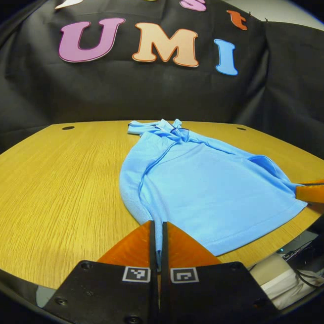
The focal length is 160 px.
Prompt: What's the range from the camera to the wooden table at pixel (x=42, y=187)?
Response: roughly 20.4 centimetres

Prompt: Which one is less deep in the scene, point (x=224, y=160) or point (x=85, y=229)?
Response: point (x=85, y=229)

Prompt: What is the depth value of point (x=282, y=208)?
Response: roughly 18.6 centimetres

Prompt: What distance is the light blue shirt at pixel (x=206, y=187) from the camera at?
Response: roughly 24.3 centimetres

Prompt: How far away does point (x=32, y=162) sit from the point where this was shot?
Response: roughly 27.6 centimetres

